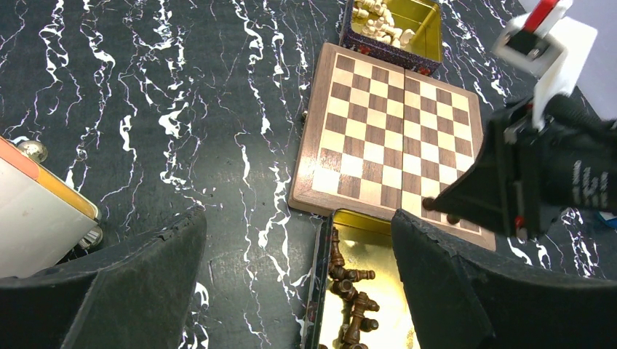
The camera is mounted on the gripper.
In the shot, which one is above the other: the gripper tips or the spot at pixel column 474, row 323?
the gripper tips
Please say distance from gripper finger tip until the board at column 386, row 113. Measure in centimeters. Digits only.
36.9
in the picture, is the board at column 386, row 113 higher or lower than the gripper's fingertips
higher
